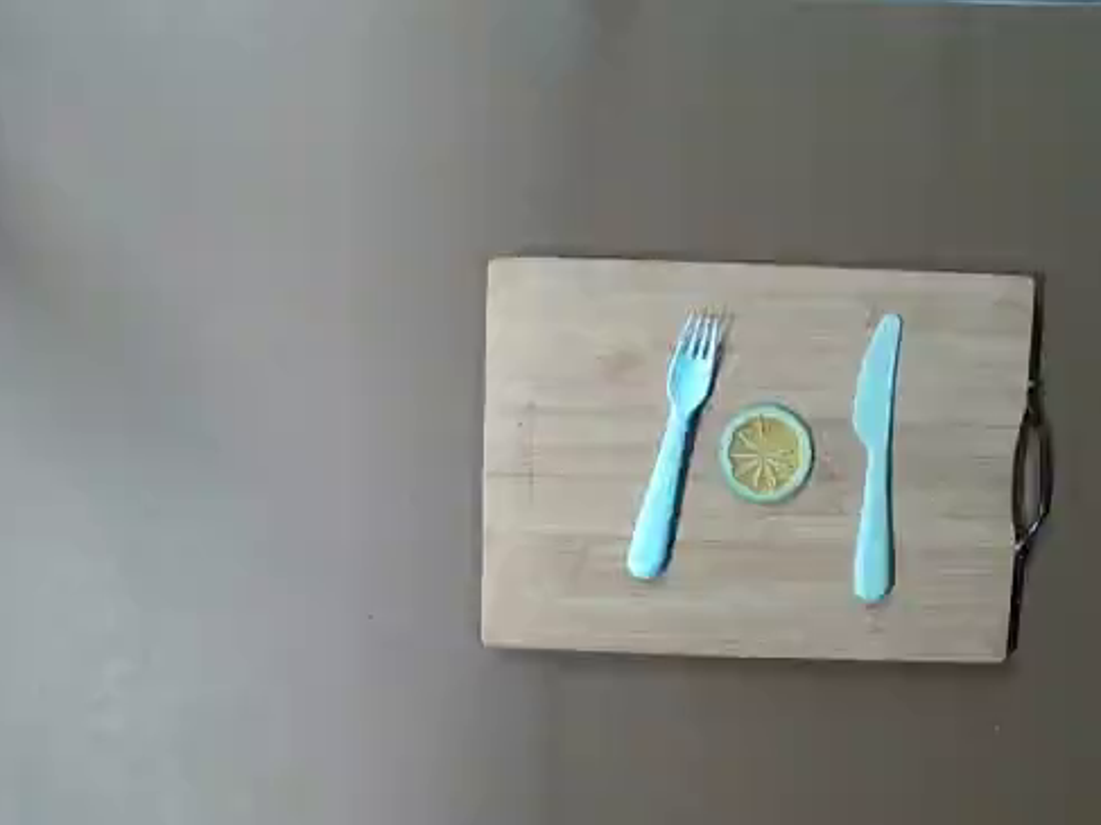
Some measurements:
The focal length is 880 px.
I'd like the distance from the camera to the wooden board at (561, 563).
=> 21.8 in.
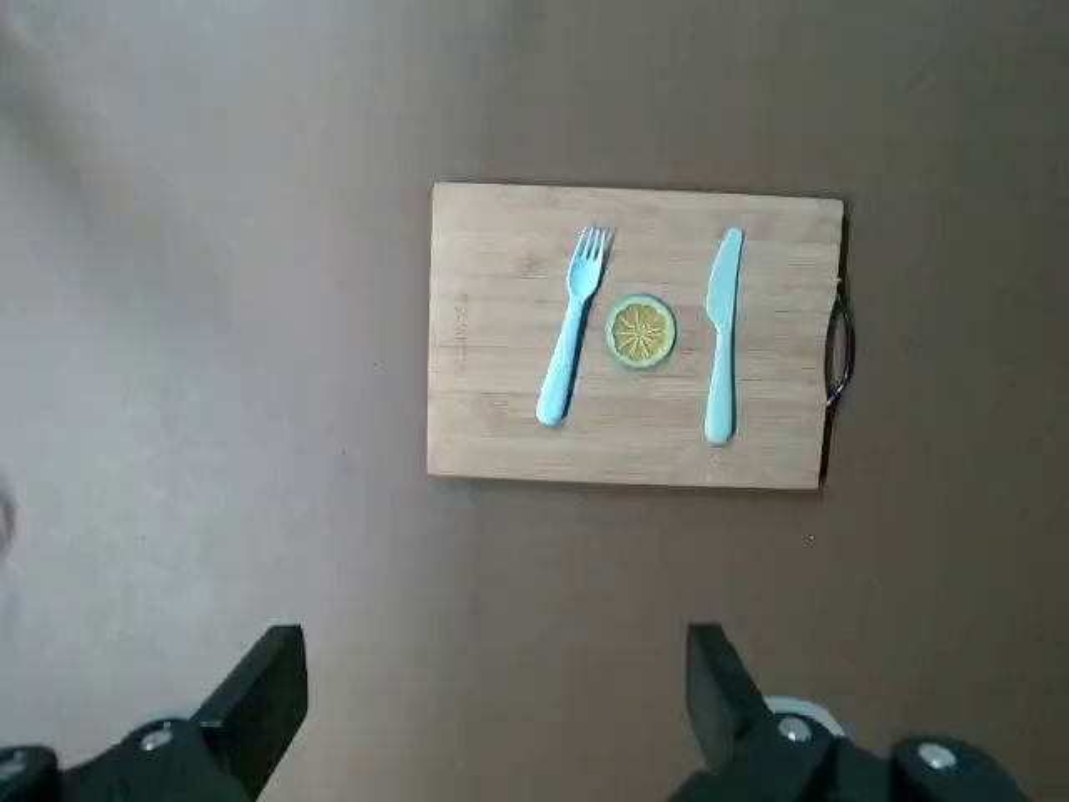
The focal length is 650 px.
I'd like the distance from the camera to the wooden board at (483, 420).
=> 21.5 in.
